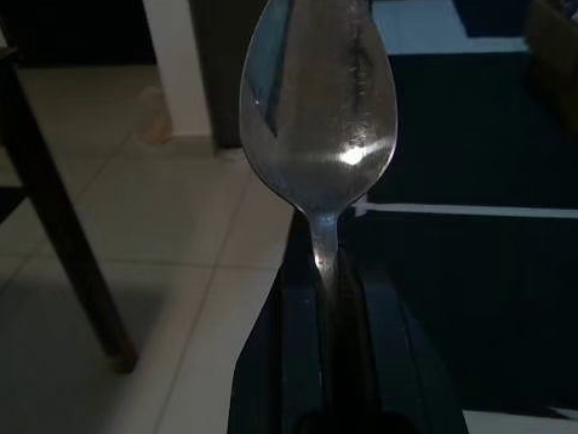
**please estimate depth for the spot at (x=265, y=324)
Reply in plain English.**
The camera sees the spot at (x=265, y=324) at a depth of 8.0 centimetres.

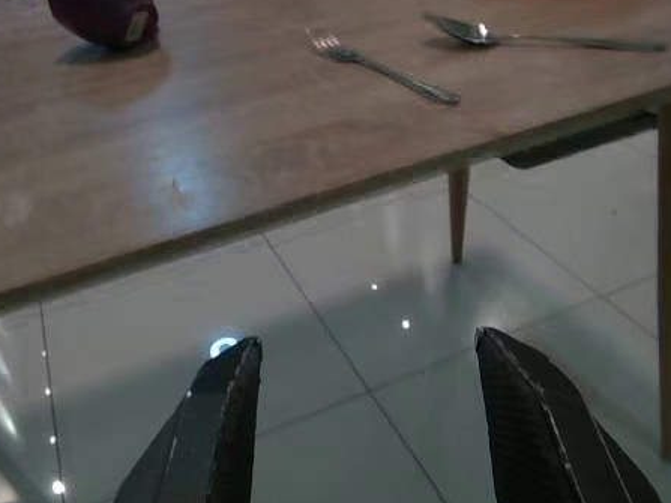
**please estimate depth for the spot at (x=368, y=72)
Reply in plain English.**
The camera sees the spot at (x=368, y=72) at a depth of 45.2 centimetres.

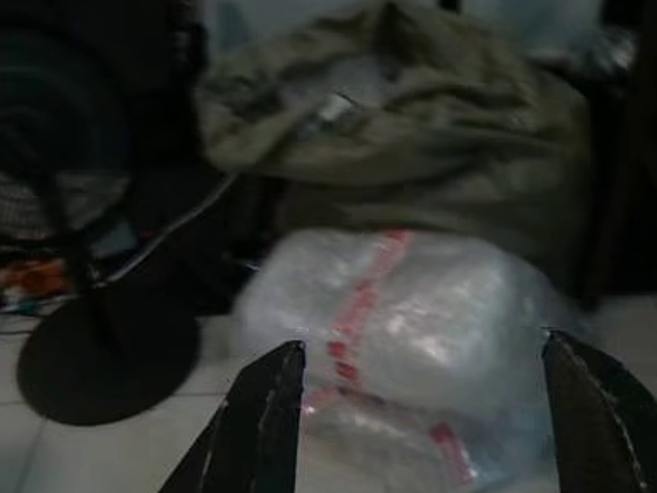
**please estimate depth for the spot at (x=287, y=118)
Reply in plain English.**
The camera sees the spot at (x=287, y=118) at a depth of 96.3 centimetres.

